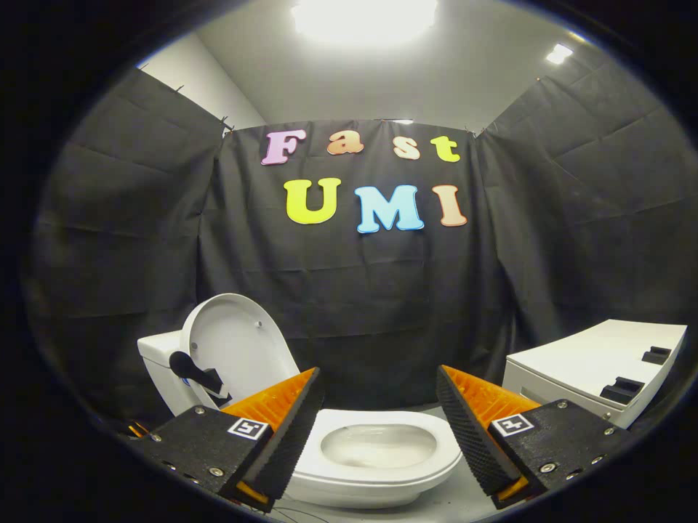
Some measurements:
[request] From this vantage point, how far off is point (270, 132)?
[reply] 1.303 m.
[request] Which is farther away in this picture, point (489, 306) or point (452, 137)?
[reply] Point (452, 137).
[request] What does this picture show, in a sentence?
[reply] It shows a fisheye view from a gripper facing a white toilet in a black-curtained area with colourful letters on the back curtain.
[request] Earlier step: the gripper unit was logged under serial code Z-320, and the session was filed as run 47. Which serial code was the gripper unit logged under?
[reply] The gripper unit was logged under serial code Z-320.
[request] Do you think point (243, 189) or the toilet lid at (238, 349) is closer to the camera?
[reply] The toilet lid at (238, 349).
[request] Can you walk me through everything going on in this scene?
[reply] A white toilet stands in a space enclosed by black curtains, with its lid raised and off to the left, and a white cabinet-like piece with black fittings is on the right. Colourful letters spelling "Fast UMI" hang on the back curtain beneath a bright ceiling light. Two black and orange gripper fingers with square printed markers reach in from the bottom of the view.
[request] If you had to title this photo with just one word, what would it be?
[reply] Toilet
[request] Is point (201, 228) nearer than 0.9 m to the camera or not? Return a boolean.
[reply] False
